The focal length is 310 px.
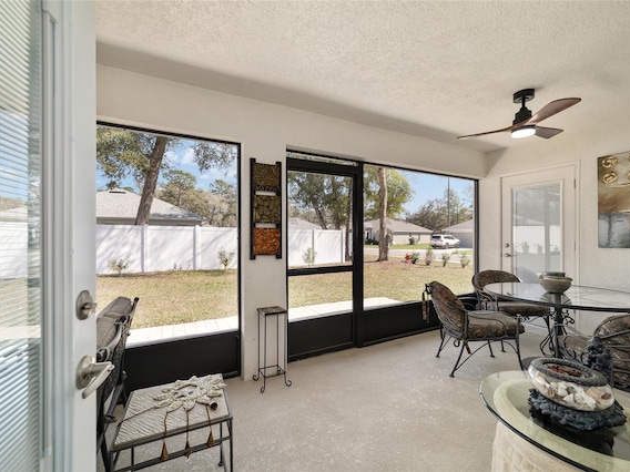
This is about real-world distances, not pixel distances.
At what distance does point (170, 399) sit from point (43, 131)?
1.43 m

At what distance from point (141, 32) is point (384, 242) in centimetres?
305

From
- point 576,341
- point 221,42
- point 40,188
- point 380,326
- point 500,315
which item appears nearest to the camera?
point 40,188

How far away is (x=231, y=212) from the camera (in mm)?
2863

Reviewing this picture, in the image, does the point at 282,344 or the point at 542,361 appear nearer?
the point at 542,361

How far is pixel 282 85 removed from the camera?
2.57 m

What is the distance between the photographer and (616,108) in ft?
9.90

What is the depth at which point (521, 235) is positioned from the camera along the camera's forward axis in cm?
428

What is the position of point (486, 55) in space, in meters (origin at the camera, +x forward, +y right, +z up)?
(2.14, 1.19, 1.26)

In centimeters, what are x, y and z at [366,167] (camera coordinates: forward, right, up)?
(371, 62, 82)

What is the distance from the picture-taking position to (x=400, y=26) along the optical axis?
6.07 feet

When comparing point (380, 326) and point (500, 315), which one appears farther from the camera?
point (380, 326)

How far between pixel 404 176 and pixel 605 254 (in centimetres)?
238

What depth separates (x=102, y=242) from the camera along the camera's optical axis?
2.38 meters

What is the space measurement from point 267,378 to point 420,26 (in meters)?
2.93

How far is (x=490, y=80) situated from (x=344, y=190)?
169cm

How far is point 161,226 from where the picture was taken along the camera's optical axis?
263 cm

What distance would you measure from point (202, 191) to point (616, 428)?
2.96m

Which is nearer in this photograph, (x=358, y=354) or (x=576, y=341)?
(x=576, y=341)

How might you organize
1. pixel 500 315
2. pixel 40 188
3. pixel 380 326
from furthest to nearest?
pixel 380 326
pixel 500 315
pixel 40 188

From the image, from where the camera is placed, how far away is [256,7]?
1.70 meters

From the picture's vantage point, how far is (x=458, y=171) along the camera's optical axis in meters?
4.36

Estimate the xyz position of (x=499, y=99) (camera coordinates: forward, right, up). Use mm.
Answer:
(2814, 1693, 1257)
